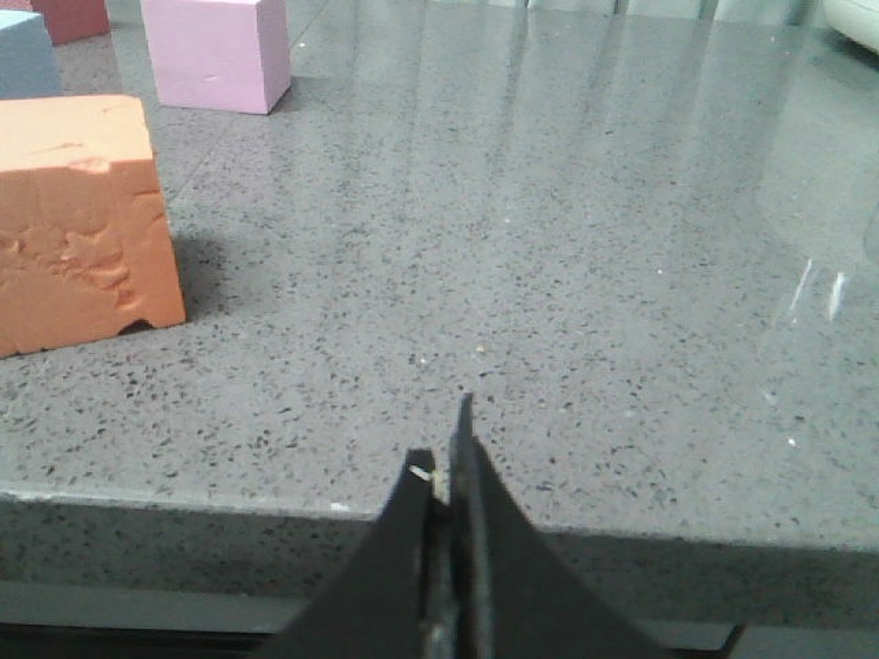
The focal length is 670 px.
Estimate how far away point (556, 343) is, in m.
0.232
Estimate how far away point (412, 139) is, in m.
0.378
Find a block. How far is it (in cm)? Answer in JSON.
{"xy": [87, 254], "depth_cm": 20.2}
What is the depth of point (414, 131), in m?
0.390
